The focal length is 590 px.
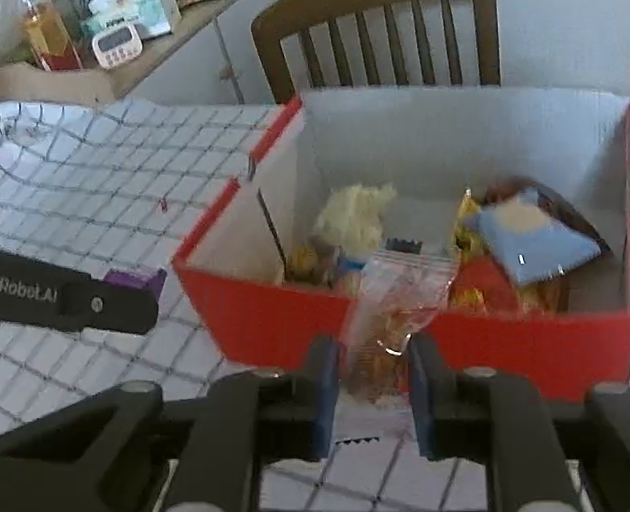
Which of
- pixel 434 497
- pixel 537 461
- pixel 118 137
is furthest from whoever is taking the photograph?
pixel 118 137

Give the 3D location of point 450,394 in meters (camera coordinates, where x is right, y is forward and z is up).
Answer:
(0.022, 0.098, -0.024)

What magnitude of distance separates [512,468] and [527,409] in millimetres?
17

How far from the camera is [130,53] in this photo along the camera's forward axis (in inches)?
36.33

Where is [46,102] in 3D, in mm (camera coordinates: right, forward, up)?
(-442, 883, 239)

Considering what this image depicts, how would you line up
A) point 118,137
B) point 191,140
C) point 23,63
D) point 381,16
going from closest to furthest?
point 191,140 → point 118,137 → point 23,63 → point 381,16

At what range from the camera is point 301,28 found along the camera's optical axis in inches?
40.19

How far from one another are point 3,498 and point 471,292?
1.064ft

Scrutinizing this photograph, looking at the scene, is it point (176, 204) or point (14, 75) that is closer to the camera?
point (176, 204)

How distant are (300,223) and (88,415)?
444 millimetres

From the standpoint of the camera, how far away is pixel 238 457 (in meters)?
0.07

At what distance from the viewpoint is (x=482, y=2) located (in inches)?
39.00

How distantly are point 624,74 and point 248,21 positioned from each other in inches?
31.73

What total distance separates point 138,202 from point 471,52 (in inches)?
29.54

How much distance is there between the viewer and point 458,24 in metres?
1.07

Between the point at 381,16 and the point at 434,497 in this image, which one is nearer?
the point at 434,497

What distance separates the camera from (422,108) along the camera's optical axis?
46.8 cm

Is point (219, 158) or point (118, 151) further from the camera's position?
point (118, 151)

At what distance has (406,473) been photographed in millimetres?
347

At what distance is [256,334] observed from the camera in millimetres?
395

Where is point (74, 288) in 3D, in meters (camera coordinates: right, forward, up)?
(-0.065, 0.152, -0.010)

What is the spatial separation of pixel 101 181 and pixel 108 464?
693 mm

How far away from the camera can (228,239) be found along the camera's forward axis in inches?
16.87
